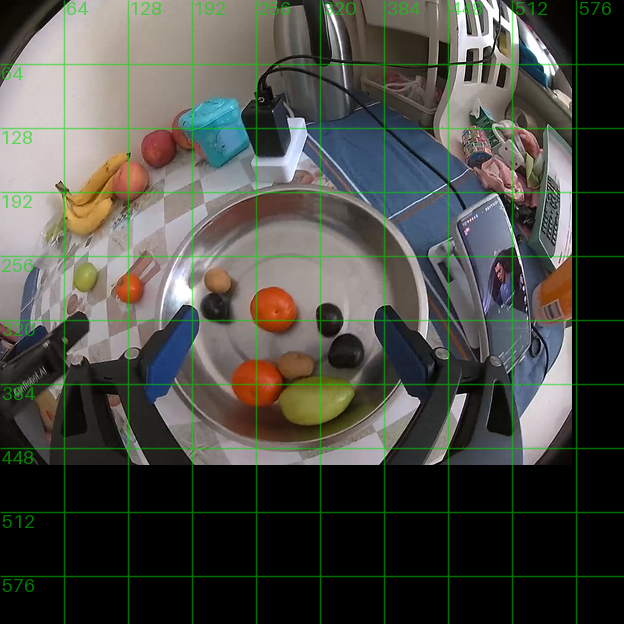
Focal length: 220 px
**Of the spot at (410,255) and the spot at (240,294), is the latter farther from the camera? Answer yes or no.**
yes

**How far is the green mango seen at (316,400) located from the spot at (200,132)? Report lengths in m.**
approx. 0.316 metres

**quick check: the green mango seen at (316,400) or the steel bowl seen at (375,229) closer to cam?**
the green mango

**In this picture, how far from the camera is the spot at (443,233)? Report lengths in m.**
approx. 0.192 metres

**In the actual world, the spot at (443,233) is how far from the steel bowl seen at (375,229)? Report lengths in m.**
approx. 0.092 metres

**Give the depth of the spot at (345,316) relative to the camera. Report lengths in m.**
approx. 0.177 metres

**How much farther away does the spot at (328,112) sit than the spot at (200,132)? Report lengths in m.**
approx. 0.061 metres

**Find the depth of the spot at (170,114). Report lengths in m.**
approx. 0.358 metres

